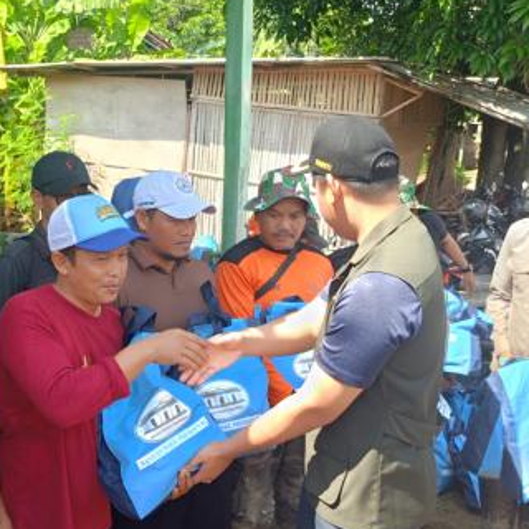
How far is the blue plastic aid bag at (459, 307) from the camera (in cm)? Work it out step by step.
Edges: (450, 289), (450, 322)
Actual size ≈ 18.4 cm
Apparent size = 322 - 289 = 33 px
Focal length ≈ 700 px
Depth = focal length · actual size / apparent size = 700 · 18.4 / 33 = 390.3 cm
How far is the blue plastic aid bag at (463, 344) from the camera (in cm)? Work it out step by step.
Edges: (468, 318), (461, 376)
Actual size ≈ 31.5 cm
Apparent size = √((468 - 461)² + (376 - 318)²) = 58 px
Depth = focal length · actual size / apparent size = 700 · 31.5 / 58 = 380.2 cm
